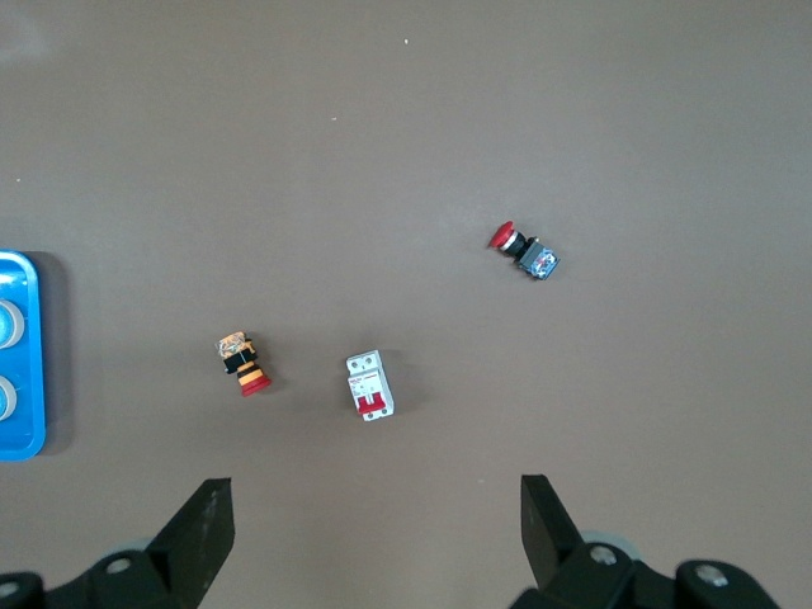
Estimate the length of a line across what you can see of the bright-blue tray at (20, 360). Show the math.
Real size: about 25.5 cm
Opposite edges: (22, 255), (22, 459)
Size in pixels = 459 - 255 = 204 px
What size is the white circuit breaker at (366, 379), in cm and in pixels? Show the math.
Real size: about 7.7 cm
Opposite edges: (359, 354), (378, 417)
Size in pixels = sqrt((378 - 359)^2 + (417 - 354)^2) = 66 px
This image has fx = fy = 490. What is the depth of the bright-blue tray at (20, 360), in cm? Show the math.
Distance = focal length * real size / size in pixels = 490 * 25.5 / 204 = 61.2 cm
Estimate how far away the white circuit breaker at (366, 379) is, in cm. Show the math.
Distance = focal length * real size / size in pixels = 490 * 7.7 / 66 = 57.2 cm
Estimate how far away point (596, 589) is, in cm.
9.4
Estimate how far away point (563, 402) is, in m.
0.624
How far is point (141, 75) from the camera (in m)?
0.600
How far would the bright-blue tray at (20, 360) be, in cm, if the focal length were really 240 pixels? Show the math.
Distance = focal length * real size / size in pixels = 240 * 25.5 / 204 = 30.0 cm
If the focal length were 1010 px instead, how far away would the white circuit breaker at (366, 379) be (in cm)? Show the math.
Distance = focal length * real size / size in pixels = 1010 * 7.7 / 66 = 117.8 cm
